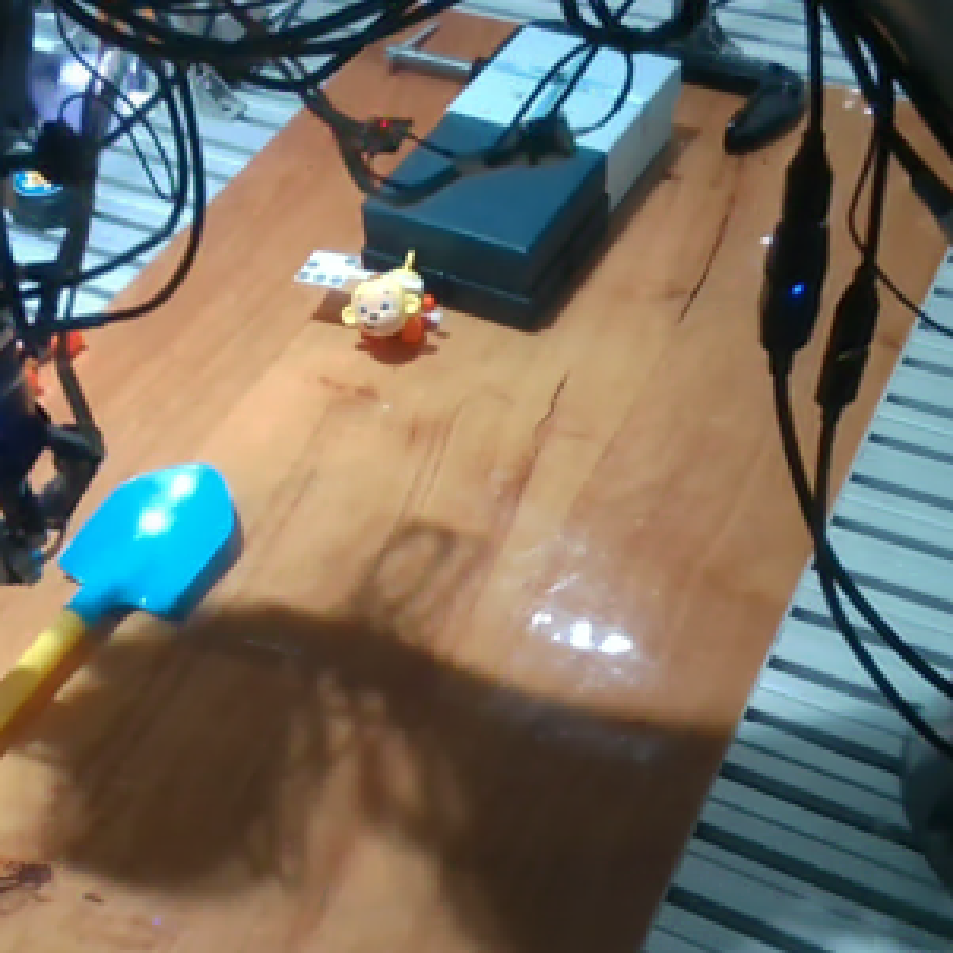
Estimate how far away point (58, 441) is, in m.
0.771
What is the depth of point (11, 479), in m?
0.774
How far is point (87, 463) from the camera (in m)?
0.773
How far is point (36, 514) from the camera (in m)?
0.803
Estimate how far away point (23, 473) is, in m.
0.777
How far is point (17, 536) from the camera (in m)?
0.807
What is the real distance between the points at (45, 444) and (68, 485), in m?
0.027
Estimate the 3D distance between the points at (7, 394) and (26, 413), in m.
0.023
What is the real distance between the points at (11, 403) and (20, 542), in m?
0.107
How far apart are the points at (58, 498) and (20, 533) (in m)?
0.035
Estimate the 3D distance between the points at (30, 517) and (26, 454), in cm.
5.1
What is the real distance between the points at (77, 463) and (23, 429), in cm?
3.4
